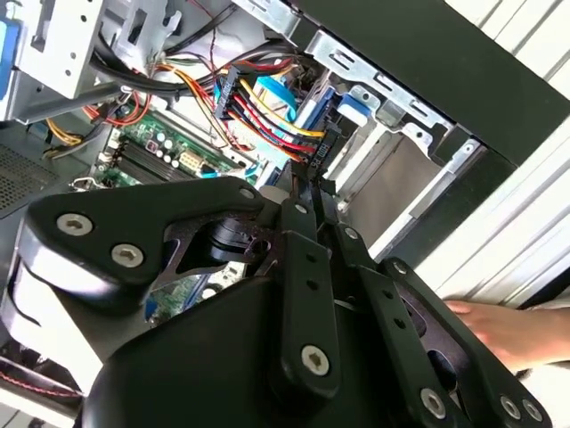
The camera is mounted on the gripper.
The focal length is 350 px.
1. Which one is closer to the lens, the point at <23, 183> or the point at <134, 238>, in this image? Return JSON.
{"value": "point at <134, 238>"}
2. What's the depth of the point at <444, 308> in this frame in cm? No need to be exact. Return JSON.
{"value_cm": 11}
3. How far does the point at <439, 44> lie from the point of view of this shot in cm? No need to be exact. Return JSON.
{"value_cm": 16}
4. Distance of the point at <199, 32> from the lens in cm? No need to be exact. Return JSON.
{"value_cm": 32}
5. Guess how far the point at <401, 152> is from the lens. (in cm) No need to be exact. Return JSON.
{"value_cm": 32}
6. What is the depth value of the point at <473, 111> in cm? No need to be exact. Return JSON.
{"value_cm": 17}
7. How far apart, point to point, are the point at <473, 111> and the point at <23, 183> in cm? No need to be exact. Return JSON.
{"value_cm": 37}
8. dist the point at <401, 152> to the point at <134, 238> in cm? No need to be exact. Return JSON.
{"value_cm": 29}
